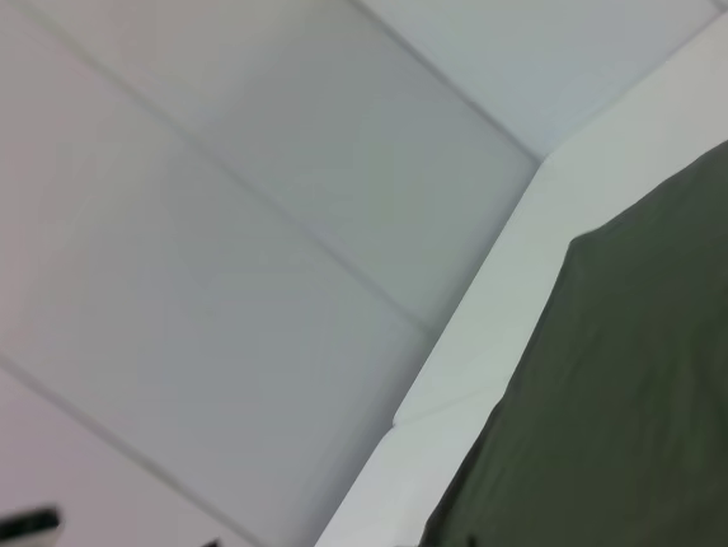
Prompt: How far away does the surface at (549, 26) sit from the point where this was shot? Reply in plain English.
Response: From where the picture was taken, the surface at (549, 26) is about 43.6 in away.

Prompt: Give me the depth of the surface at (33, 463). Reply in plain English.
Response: From where the picture was taken, the surface at (33, 463) is about 34.1 in away.

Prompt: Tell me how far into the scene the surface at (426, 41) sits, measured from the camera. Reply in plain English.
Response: The z-distance from the camera to the surface at (426, 41) is 48.6 in.

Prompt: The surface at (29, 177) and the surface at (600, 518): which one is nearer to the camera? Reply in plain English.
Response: Between the surface at (29, 177) and the surface at (600, 518), the one that comes first in depth is the surface at (600, 518).

